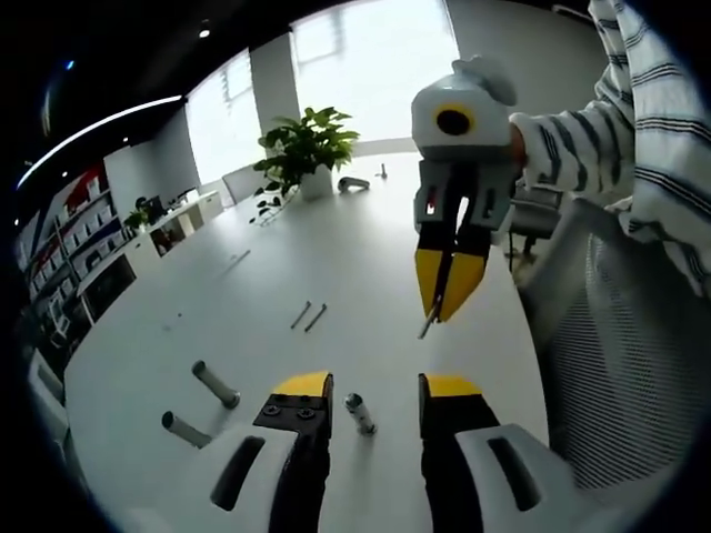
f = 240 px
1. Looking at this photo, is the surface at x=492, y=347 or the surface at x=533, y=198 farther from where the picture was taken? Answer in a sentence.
Of the surface at x=492, y=347 and the surface at x=533, y=198, the one farther from the camera is the surface at x=533, y=198.
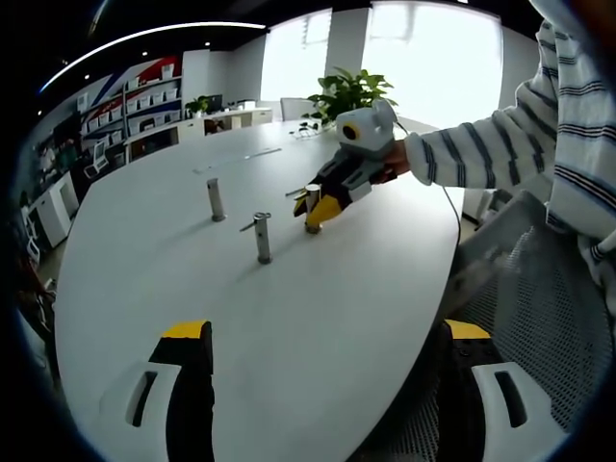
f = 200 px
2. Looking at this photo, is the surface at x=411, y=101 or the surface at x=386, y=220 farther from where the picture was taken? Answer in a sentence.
Of the surface at x=411, y=101 and the surface at x=386, y=220, the one farther from the camera is the surface at x=411, y=101.
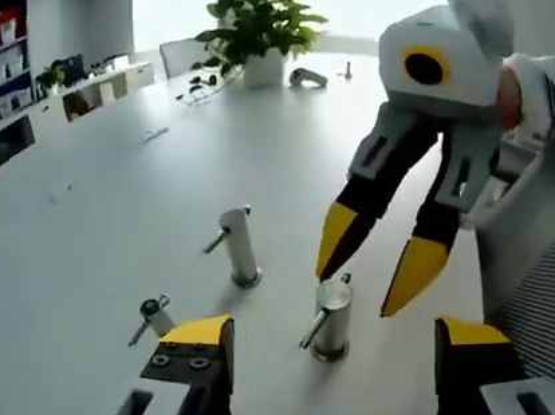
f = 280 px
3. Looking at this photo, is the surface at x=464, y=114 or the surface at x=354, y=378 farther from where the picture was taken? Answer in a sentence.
Of the surface at x=464, y=114 and the surface at x=354, y=378, the one farther from the camera is the surface at x=354, y=378.
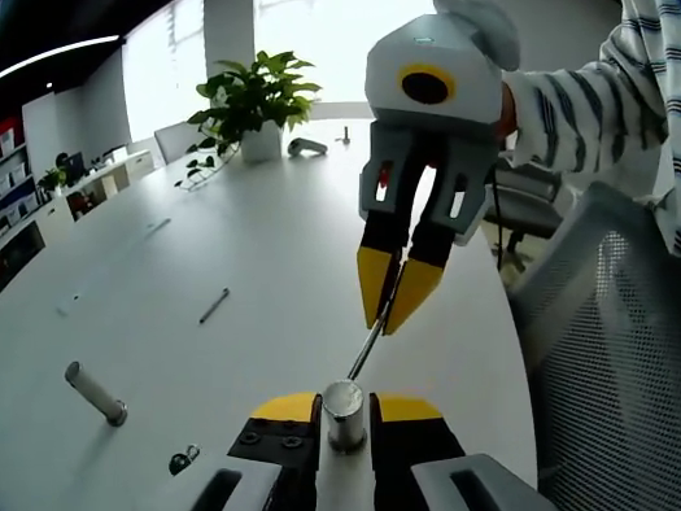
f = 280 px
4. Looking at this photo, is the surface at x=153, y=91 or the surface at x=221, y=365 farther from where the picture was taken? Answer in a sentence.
Of the surface at x=153, y=91 and the surface at x=221, y=365, the one farther from the camera is the surface at x=153, y=91.
